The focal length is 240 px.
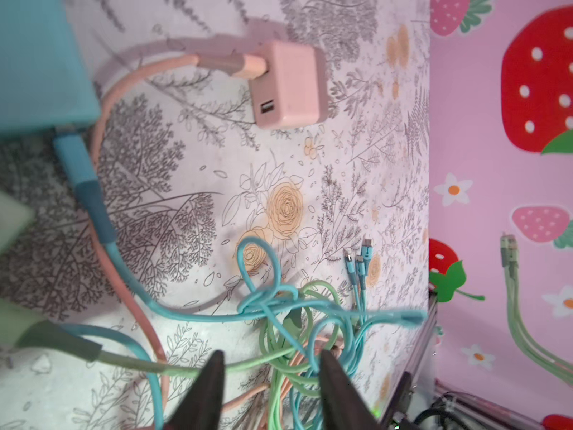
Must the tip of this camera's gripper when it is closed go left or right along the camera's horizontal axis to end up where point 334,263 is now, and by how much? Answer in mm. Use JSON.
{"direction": "right", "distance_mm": 50}

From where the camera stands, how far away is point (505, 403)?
0.54 meters

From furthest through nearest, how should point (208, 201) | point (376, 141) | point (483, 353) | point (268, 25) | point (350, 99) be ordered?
point (483, 353) > point (376, 141) > point (350, 99) > point (268, 25) > point (208, 201)

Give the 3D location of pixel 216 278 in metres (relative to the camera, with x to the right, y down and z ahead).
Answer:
(-0.041, 0.034, 0.135)

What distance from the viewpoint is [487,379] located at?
55.1 centimetres

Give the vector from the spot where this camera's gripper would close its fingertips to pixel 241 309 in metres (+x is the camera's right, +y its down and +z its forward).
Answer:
(-0.023, 0.001, 0.051)

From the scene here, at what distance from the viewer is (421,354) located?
0.50 m

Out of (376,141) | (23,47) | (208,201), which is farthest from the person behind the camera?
(376,141)

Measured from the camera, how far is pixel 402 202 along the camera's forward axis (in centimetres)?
35.2

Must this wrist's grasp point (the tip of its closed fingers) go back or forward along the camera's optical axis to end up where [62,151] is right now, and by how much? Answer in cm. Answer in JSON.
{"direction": "back", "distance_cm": 2.2}

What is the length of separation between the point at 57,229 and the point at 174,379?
8.9 cm

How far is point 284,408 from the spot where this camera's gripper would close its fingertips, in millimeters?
131

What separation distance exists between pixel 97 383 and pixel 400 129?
36.3 cm

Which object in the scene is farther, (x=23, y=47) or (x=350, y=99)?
(x=350, y=99)

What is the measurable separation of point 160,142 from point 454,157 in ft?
1.66

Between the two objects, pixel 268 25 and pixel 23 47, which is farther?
pixel 268 25

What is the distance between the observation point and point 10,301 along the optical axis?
0.247ft

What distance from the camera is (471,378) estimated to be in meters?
0.57

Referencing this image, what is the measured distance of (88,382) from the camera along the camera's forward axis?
9.3cm

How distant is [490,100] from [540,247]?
0.24 m

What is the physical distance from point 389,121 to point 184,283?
28.4 cm

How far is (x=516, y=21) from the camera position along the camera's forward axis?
0.36 metres

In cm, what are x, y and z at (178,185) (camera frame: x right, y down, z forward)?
(-5.3, -1.3, 11.5)

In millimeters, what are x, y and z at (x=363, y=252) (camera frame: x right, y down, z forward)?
(84, 39, 268)

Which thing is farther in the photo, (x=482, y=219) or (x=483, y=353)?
(x=483, y=353)

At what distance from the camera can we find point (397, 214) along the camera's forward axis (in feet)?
1.13

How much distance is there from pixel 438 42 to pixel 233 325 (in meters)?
0.51
